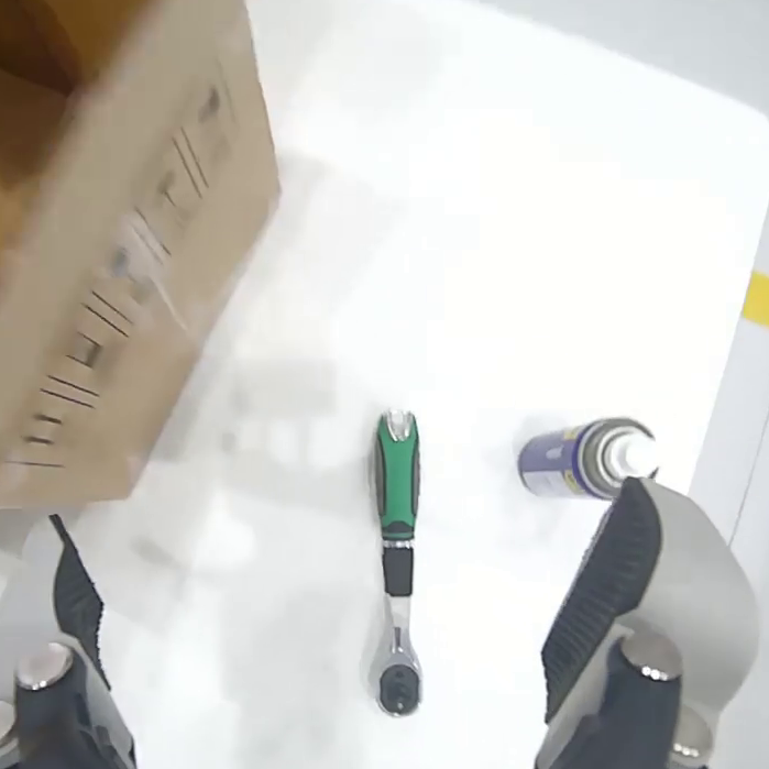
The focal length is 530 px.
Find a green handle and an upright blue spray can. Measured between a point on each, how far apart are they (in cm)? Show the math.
Green handle: at (398, 479), depth ≈ 34.1 cm
Upright blue spray can: at (578, 459), depth ≈ 28.1 cm
Offset across the image ≈ 9.3 cm
Depth offset = 34.1 - 28.1 = 6.0 cm
Total distance = √(offset across the image² + depth offset²) = √(9.3² + 6.0²) = 11.1 cm
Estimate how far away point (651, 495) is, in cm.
9.3
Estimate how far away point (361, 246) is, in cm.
37.0
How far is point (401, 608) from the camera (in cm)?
34.9
